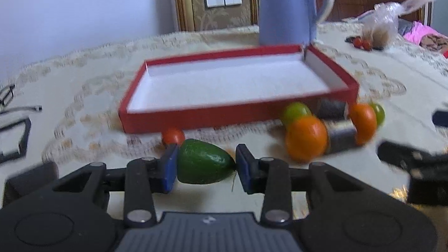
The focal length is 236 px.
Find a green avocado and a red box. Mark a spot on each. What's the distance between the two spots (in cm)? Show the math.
Green avocado: pixel (203, 161), depth ≈ 13.8 cm
Red box: pixel (234, 110), depth ≈ 26.6 cm
Difference in the image plane ≈ 3.8 cm
Depth difference = 26.6 − 13.8 = 12.8 cm
Distance = √(difference in the image plane² + depth difference²) = √(3.8² + 12.8²) = 13.4 cm
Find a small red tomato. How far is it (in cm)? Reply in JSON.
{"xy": [173, 136], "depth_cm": 23.8}
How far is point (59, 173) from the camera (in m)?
0.21
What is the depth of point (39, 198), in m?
0.06
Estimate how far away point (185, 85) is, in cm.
38.8
